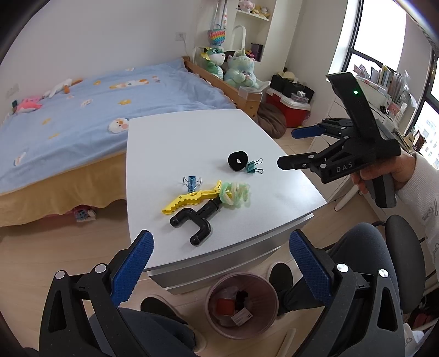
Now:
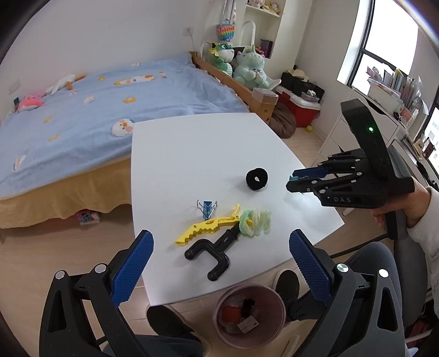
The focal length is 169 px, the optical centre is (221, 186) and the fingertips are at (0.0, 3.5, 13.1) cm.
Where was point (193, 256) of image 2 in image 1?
[178, 223]
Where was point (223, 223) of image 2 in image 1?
[205, 195]
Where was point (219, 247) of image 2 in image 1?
[201, 214]
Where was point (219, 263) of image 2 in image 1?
[201, 228]
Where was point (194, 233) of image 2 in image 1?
[179, 202]
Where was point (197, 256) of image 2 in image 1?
[182, 224]
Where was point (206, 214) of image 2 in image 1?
[190, 187]
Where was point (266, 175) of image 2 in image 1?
[247, 157]
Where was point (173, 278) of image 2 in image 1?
[159, 244]
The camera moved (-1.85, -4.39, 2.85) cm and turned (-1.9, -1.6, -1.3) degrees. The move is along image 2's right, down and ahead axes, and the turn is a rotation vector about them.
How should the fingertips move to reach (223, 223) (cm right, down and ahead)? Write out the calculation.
In image 1: (205, 195)
Lens distortion: small
Corrected for the turn = (205, 195) rotated by (1.9, 1.6, 1.3) degrees = (210, 189)
Parallax in y = 189 − 223 = -34 px
Pixels from centre = 189 − 186 = 3 px
Depth = (focal length × move down − pixels from centre × move ahead) ÷ parallax = (169 × (-4.39) − 3 × 2.85) ÷ (-34) = (-741.91 − 8.55) ÷ (-34) = -750.46 ÷ (-34) = 22.1 cm
Right of the camera = (x − centre x) × depth ÷ focal length = (223 − 221) × 22.1 ÷ 169 = 0.3 cm
Down from the camera = (y − centre y) × depth ÷ focal length = (223 − 186) × 22.1 ÷ 169 = 4.8 cm
Offset = (right, down, depth) − fingertips = (0.3, 4.8, 22.1) − (0.0, 3.5, 13.1) = (0.3, 1.3, 9.0) cm
Is that point where the fingertips would close? no
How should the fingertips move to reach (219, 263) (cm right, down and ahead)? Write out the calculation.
In image 1: (201, 228)
Lens distortion: too large to triangulate
Depth by eye ≈ 18.5 cm
Right of the camera ≈ -0.3 cm
Down from the camera ≈ 9.0 cm
Offset = (right, down, depth) − fingertips = (-0.3, 9.0, 18.5) − (0.0, 3.5, 13.1) = (-0.3, 5.5, 5.4) cm
Is that point where the fingertips would close? no
